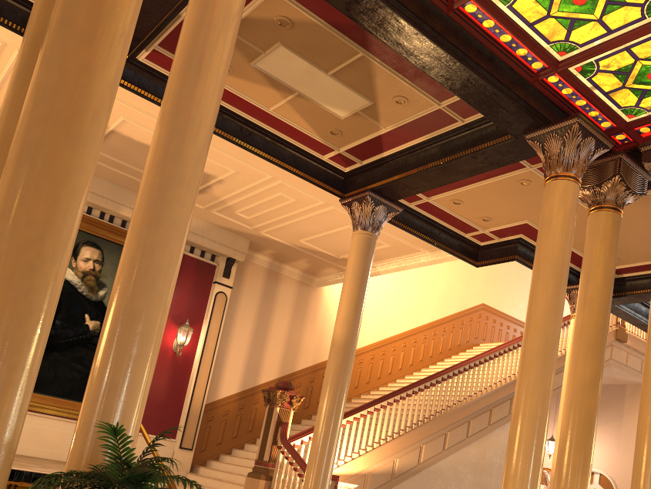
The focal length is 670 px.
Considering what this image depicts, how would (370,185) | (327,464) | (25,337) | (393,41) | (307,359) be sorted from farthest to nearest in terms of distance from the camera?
(307,359) → (370,185) → (327,464) → (393,41) → (25,337)

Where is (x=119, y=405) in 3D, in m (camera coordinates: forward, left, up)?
(3.76, 1.16, -0.91)

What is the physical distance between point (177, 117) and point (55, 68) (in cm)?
127

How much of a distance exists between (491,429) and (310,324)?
467 centimetres

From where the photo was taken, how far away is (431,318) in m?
17.1

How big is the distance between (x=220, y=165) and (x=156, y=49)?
9.45 feet

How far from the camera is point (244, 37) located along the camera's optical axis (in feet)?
23.9

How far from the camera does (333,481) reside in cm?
845

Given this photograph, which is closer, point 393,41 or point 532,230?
point 393,41

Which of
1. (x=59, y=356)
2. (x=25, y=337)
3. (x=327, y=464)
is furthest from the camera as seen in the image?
(x=59, y=356)

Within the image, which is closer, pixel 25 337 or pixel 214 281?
pixel 25 337

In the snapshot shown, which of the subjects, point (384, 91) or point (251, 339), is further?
point (251, 339)

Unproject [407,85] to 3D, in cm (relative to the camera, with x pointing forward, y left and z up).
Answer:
(742, -85, 165)

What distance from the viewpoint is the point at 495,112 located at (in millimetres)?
7046

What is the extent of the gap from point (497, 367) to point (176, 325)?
20.3ft

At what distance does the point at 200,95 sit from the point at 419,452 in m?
8.41

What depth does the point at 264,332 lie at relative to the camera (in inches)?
555

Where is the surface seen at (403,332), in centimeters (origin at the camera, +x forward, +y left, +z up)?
(1644, -196, -218)

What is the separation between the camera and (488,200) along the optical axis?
960cm

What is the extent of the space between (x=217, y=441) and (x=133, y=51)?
26.5 feet

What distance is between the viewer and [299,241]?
42.8ft

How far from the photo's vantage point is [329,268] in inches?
563

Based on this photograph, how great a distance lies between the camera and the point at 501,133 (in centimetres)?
759
